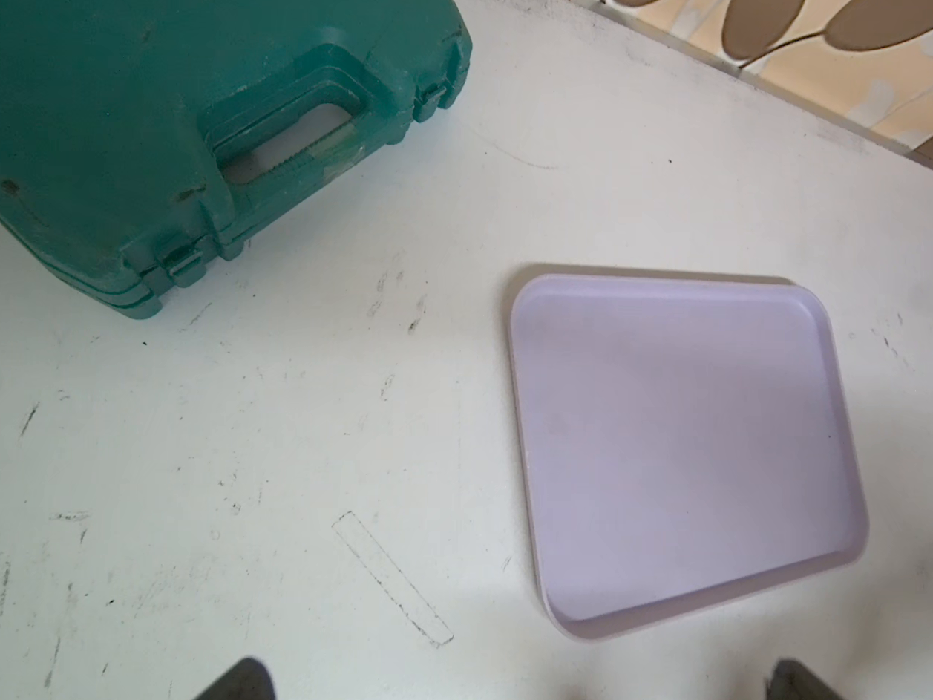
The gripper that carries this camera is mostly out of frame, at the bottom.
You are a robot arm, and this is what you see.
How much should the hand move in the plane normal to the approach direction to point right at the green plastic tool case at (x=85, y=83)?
Go 18.1 centimetres left and 10.6 centimetres up.
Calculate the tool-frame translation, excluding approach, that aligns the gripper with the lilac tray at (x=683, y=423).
The gripper should go 11.9 centimetres right and 9.0 centimetres down.
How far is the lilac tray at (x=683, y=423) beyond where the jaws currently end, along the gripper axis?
About 26.0 centimetres, forward only.
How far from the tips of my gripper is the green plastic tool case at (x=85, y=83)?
That's about 27.5 centimetres.
